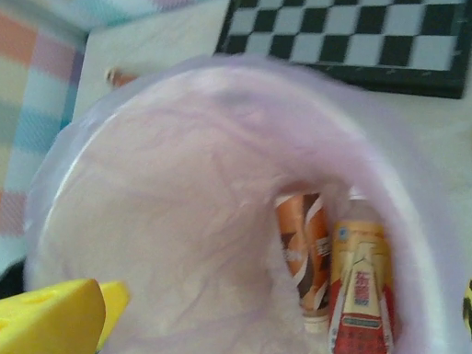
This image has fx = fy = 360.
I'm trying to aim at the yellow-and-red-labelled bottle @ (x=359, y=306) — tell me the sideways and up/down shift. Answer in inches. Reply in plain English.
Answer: 3.2 in to the right and 8.5 in down, roughly.
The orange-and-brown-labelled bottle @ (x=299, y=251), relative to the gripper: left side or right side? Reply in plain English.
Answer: Right, I think.
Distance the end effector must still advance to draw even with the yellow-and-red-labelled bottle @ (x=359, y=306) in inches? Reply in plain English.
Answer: Looks like 7.5 in.
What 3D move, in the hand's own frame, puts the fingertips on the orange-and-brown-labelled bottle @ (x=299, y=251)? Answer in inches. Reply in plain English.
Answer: In the gripper frame, the offset from the fingertips to the orange-and-brown-labelled bottle @ (x=299, y=251) is 0.9 in to the right, 8.1 in down and 10.2 in forward.
